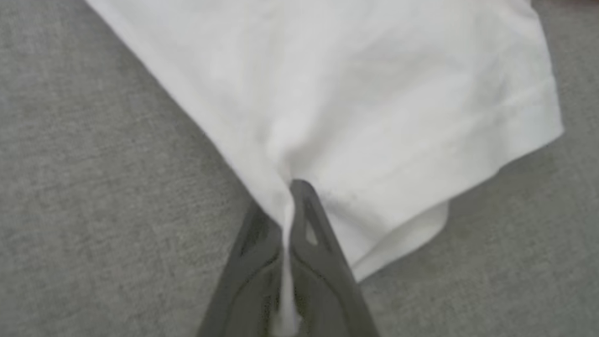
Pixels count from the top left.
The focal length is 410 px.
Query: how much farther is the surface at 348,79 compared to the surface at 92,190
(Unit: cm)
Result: around 2.2 centimeters
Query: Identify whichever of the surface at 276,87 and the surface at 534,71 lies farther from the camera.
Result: the surface at 534,71
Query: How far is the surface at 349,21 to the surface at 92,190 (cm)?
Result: around 7.9 centimeters
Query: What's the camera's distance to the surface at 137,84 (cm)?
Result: around 9.8 centimeters
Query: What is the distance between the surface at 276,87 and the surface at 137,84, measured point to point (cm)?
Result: around 3.5 centimeters
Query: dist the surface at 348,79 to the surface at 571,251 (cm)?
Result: around 8.7 centimeters
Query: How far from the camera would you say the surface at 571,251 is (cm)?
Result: around 12.7 centimeters
